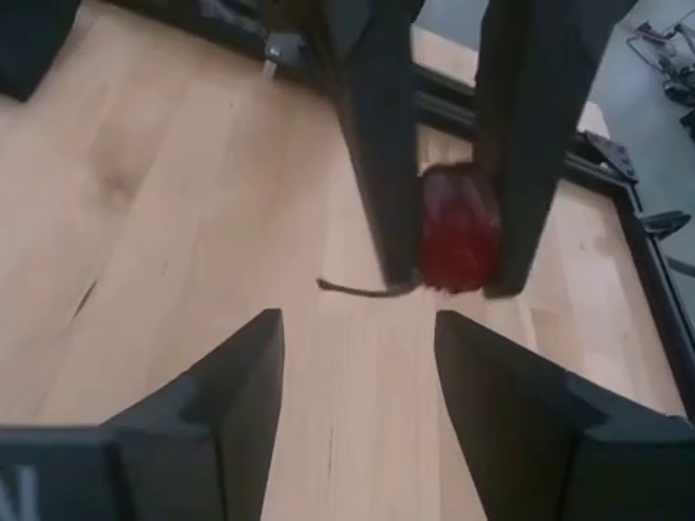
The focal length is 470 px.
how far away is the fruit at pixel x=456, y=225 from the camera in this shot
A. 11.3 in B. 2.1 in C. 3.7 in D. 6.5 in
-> C
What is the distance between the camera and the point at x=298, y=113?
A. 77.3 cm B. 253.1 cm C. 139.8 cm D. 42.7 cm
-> D
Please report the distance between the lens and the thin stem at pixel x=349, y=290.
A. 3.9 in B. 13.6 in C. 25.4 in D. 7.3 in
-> B
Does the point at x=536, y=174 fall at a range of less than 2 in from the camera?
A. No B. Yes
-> A
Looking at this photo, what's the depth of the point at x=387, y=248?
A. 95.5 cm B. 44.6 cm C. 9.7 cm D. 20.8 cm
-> C
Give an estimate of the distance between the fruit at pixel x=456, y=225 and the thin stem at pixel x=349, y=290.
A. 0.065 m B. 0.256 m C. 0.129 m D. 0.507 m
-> B
